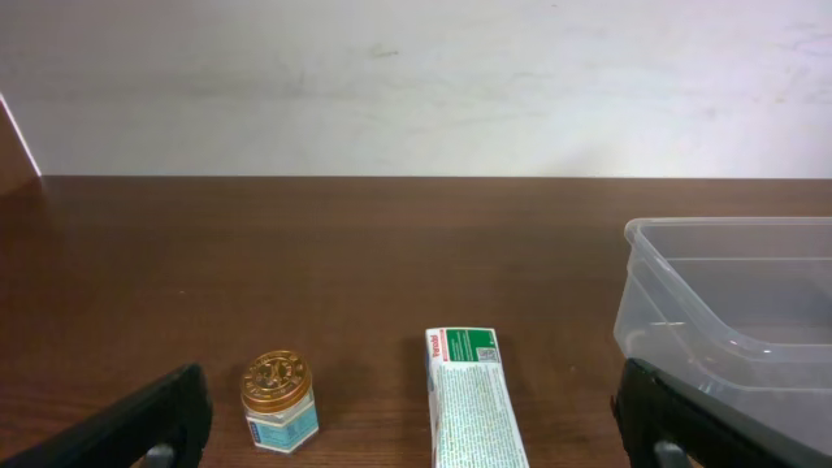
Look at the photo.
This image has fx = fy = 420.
From the camera's view, which side of the gripper, right or left, is the same side the gold-lidded jar is on?
(1) left
(2) right
Answer:
1
From the camera's perspective, if the gripper moves sideways to knock the gold-lidded jar aside, is the gripper side farthest from the gold-lidded jar its right or left?
(1) left
(2) right
Answer:
2
